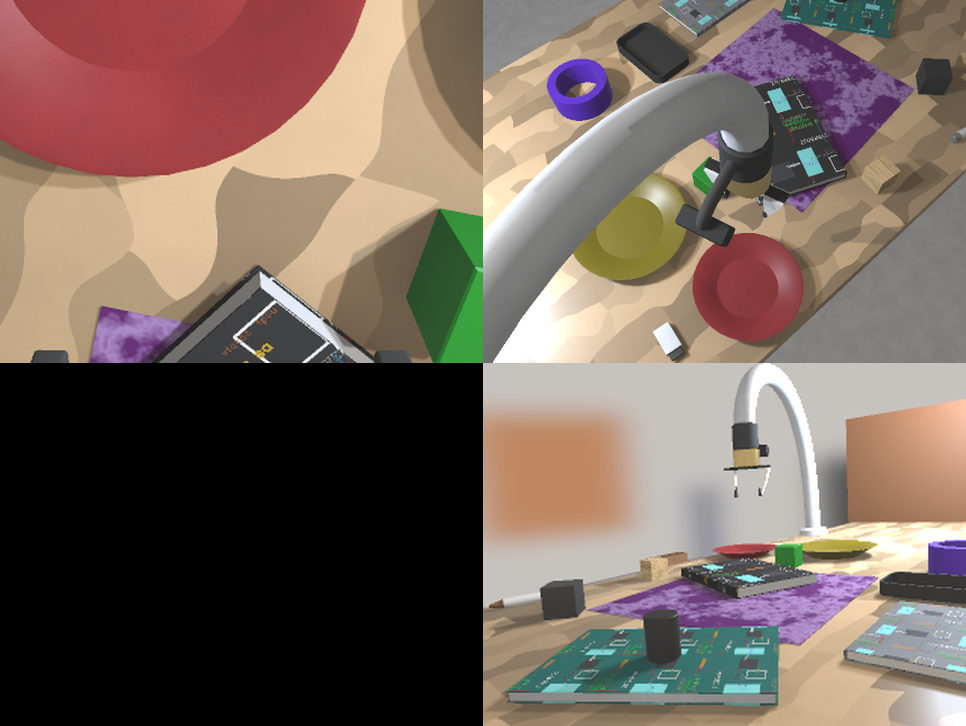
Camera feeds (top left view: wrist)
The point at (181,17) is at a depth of 233 mm.
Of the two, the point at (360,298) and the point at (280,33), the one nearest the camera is the point at (280,33).
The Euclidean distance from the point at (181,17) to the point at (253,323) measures 123 mm.
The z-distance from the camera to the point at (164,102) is 241 mm.
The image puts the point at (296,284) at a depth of 288 mm.
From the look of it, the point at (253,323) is 274 mm from the camera.
